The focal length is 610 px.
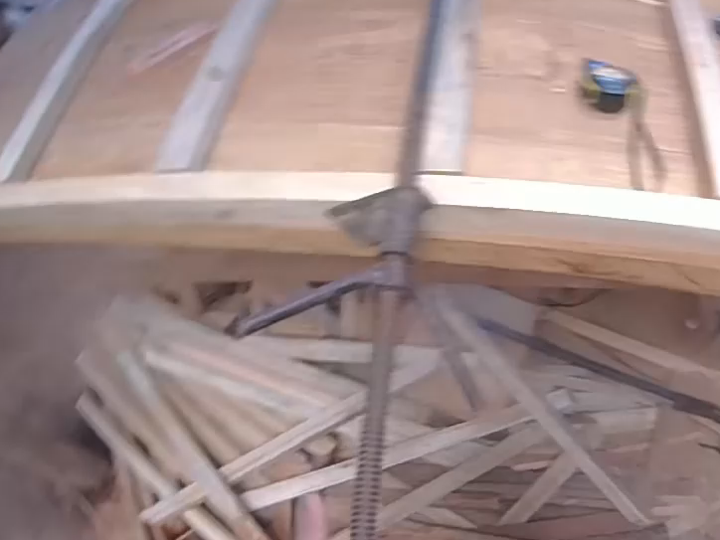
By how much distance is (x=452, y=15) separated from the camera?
2.205 feet

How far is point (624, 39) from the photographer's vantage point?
69.4cm

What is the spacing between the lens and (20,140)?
75.3 centimetres

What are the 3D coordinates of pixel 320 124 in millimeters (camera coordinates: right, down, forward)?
(-47, -163, 674)

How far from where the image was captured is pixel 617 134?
0.612m

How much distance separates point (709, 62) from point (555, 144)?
0.724 feet

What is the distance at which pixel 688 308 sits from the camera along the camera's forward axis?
1.632 metres

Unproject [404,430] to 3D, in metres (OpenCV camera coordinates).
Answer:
(0.106, 0.399, 1.490)

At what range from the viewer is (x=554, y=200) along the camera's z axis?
527 millimetres

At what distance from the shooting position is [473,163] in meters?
0.615

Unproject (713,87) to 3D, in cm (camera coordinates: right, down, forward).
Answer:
(37.7, -21.6, 57.6)

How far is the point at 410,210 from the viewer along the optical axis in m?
0.527

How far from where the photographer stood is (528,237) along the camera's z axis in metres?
0.546

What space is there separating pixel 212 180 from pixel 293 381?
0.981m

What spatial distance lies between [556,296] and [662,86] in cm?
108.5

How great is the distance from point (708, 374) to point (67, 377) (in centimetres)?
194.6
